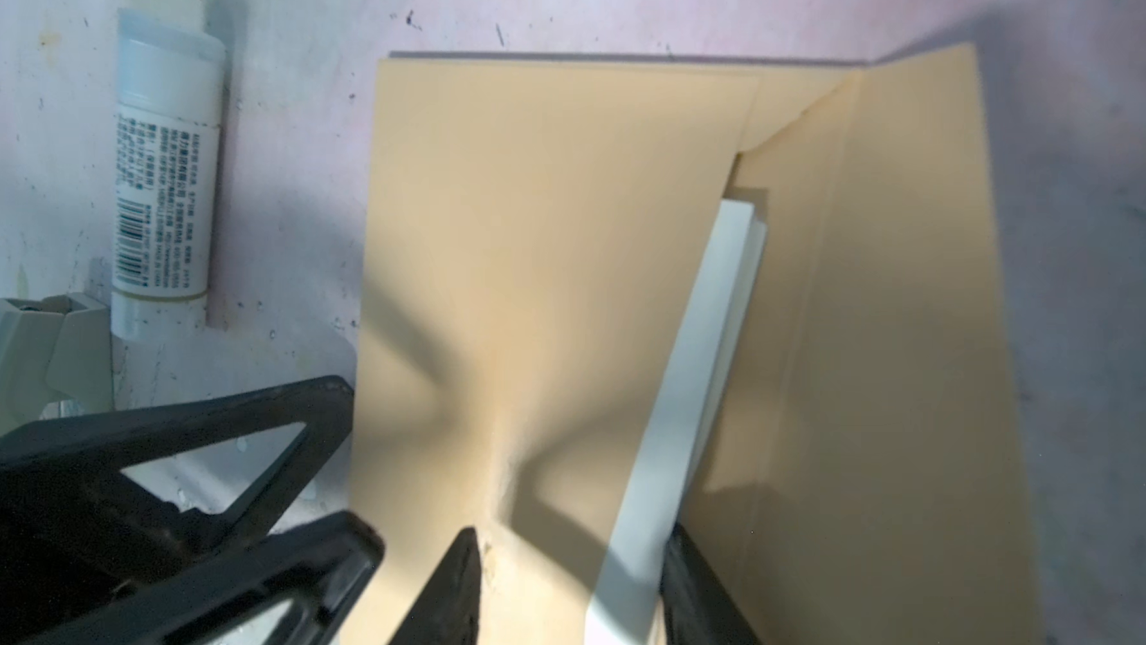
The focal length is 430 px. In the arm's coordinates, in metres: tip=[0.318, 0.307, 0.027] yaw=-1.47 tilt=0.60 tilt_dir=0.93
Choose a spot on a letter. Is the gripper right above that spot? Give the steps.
Letter: at (691, 378)
Where the gripper would land: (570, 534)
Offset right in the picture: about 0.027 m
Offset up in the picture: about 0.036 m
Picture right, in the arm's axes = (cos(yaw), sin(yaw)) = (cos(-1.47), sin(-1.47)) = (0.101, -0.995)
Picture up, in the arm's axes = (-sin(yaw), cos(yaw)) = (0.995, 0.101)
Move = offset right * picture right + offset up * picture up = 0.027 * (0.101, -0.995) + 0.036 * (0.995, 0.101) = (0.039, -0.023) m
New position = tip + move = (0.318, 0.307) + (0.039, -0.023) = (0.357, 0.284) m
Length of the move = sqrt(0.039^2 + (-0.023)^2) = 0.045 m
Lined up (within 0.02 m)? 0.045 >= 0.02, so no
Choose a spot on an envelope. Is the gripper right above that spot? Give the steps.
Envelope: at (536, 230)
Where the gripper would land: (570, 534)
Offset right in the picture: about -0.009 m
Offset up in the picture: about 0.064 m
Picture right, in the arm's axes = (cos(yaw), sin(yaw)) = (cos(-1.47), sin(-1.47)) = (0.101, -0.995)
Picture up, in the arm's axes = (-sin(yaw), cos(yaw)) = (0.995, 0.101)
Move = offset right * picture right + offset up * picture up = -0.009 * (0.101, -0.995) + 0.064 * (0.995, 0.101) = (0.063, 0.015) m
New position = tip + move = (0.318, 0.307) + (0.063, 0.015) = (0.381, 0.322) m
Length of the move = sqrt(0.063^2 + 0.015^2) = 0.065 m
Lined up (within 0.02 m)? 0.065 >= 0.02, so no
